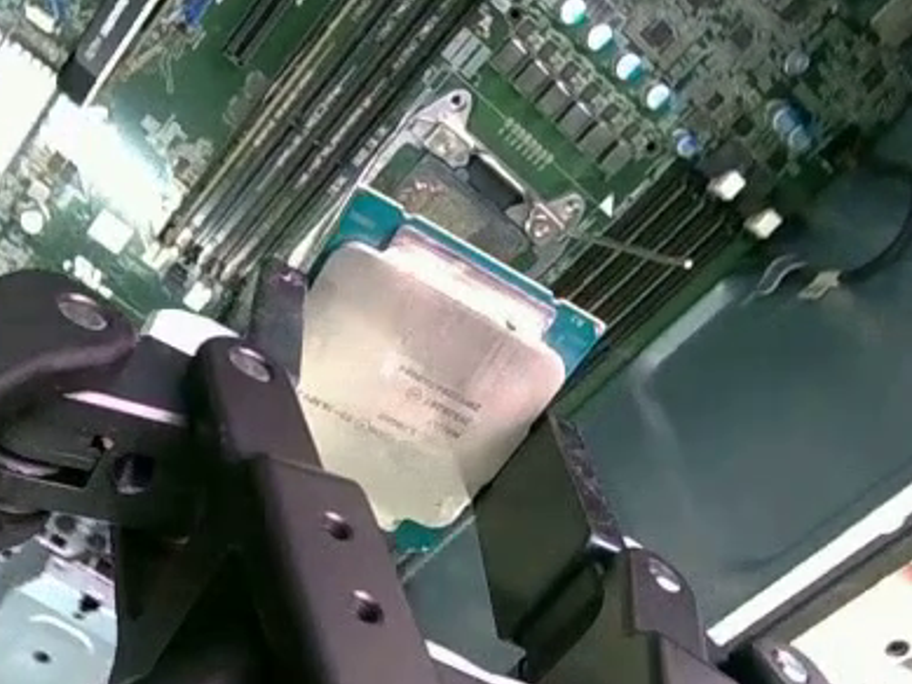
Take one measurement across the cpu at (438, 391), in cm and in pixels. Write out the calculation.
Physical size: about 4.3 cm
Edges: (303, 310), (522, 441)
Size in pixels = sqrt((522 - 303)^2 + (441 - 310)^2) = 255 px
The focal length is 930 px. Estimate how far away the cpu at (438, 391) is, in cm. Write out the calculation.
Depth = focal length * physical size / size in pixels = 930 * 4.3 / 255 = 15.7 cm
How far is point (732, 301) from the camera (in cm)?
34.4
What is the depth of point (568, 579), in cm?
13.4
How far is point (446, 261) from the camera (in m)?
0.143
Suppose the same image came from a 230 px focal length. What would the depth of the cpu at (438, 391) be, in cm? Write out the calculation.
Depth = focal length * physical size / size in pixels = 230 * 4.3 / 255 = 3.9 cm
